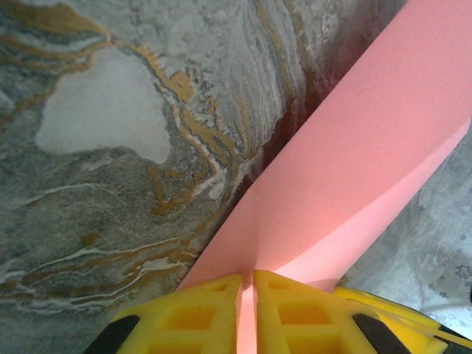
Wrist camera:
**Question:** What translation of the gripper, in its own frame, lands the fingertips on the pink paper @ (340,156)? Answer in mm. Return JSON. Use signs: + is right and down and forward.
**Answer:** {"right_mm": 29, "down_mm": -40, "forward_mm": 12}

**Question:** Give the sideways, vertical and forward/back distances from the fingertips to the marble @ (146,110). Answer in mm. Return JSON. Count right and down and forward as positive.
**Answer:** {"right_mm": -17, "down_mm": -61, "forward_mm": -19}

